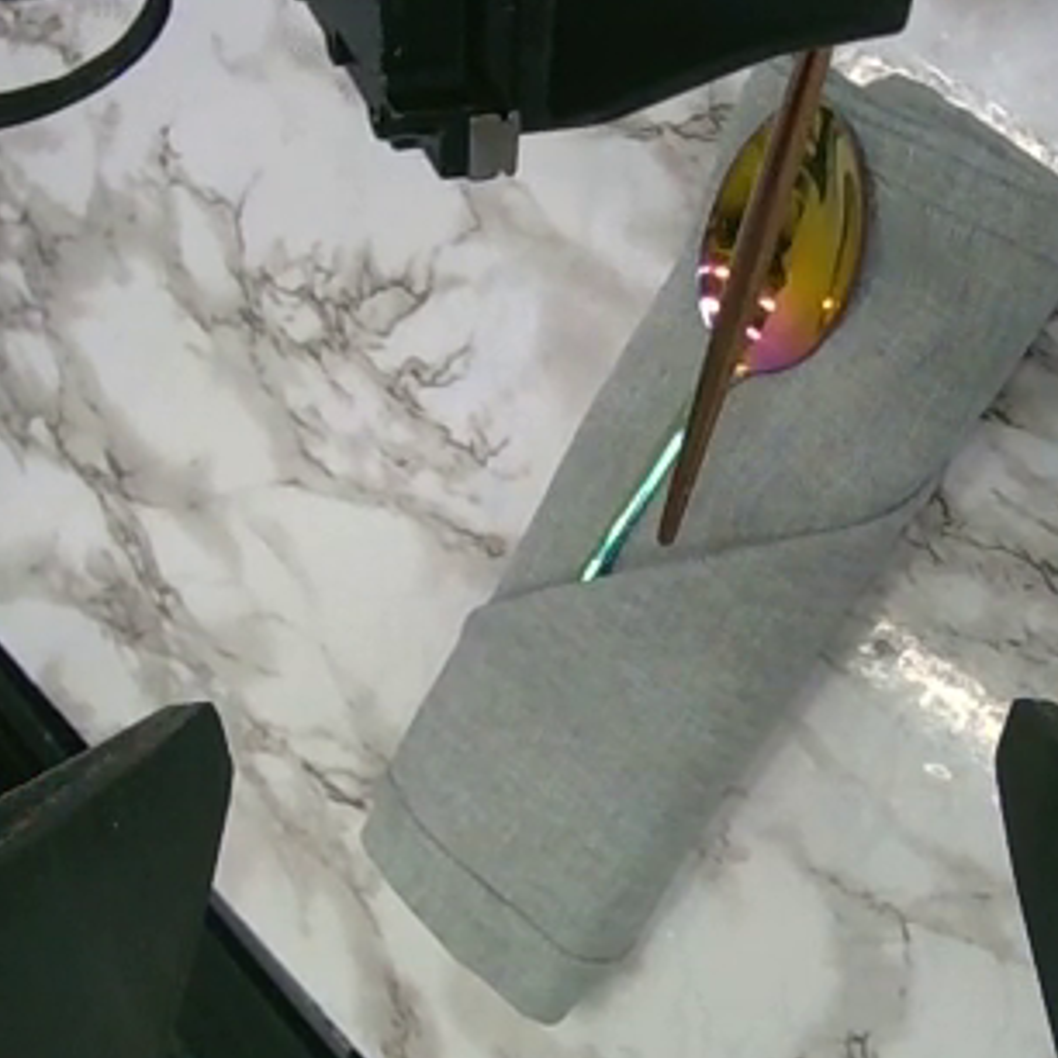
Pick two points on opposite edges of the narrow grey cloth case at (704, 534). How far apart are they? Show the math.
True span ≈ 25.1 cm
Opposite edges: (441, 938), (975, 121)
Apparent span = sqrt((975 - 441)^2 + (938 - 121)^2) = 976 px
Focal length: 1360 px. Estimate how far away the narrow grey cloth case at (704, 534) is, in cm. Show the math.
Depth = focal length * true span / apparent span = 1360 * 25.1 / 976 = 35.0 cm
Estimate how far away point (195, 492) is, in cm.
47.6
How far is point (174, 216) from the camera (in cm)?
47.9
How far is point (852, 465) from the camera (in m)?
0.30
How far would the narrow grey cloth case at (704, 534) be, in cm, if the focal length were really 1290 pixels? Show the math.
Depth = focal length * true span / apparent span = 1290 * 25.1 / 976 = 33.2 cm
